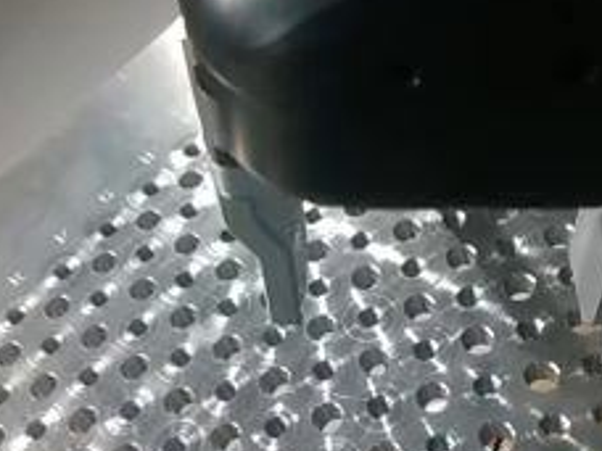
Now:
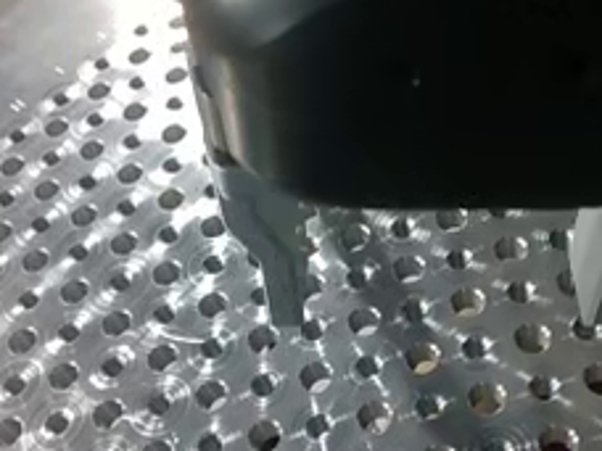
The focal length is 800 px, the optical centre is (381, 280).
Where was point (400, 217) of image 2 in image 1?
[567, 263]
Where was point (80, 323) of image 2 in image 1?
[235, 381]
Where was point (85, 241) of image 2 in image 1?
[232, 295]
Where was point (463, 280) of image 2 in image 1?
out of view
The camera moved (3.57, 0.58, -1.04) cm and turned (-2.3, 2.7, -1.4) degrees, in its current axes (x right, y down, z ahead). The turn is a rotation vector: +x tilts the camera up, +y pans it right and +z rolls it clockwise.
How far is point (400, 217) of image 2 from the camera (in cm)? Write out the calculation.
In image 1: (567, 263)
Lens distortion: small
Without the rotation = (567, 263) rotated by (2.3, -2.7, 1.4) degrees = (529, 235)
Disparity in x = 529 - 400 = 129 px
Pixels from centre = 529 - 381 = 148 px
Depth = (focal length · move right - pixels from centre · move ahead) / disparity = (800 · 3.57 - 148 · (-1.04)) / 129 = (2856 - (-153.92)) / 129 = 3009.92 / 129 = 23.3 cm
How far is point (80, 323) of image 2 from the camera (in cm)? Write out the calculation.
In image 1: (235, 381)
Lens distortion: small
Without the rotation = (235, 381) rotated by (2.3, -2.7, 1.4) degrees = (194, 345)
Disparity in x = 194 - 80 = 114 px
Pixels from centre = 194 - 381 = -187 px
Depth = (focal length · move right - pixels from centre · move ahead) / disparity = (800 · 3.57 - (-187) · (-1.04)) / 114 = (2856 - 194.48) / 114 = 2661.52 / 114 = 23.3 cm
